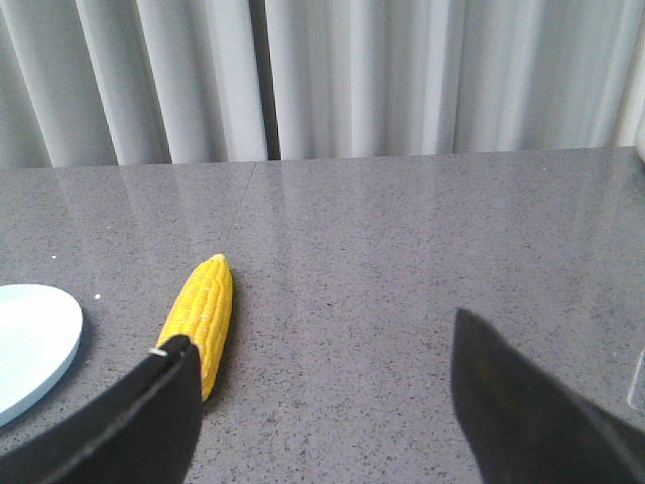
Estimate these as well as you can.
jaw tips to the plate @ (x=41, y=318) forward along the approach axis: 305 millimeters
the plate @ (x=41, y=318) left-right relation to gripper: Left
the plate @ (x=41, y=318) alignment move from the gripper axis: 262 millimeters to the left, then 167 millimeters down
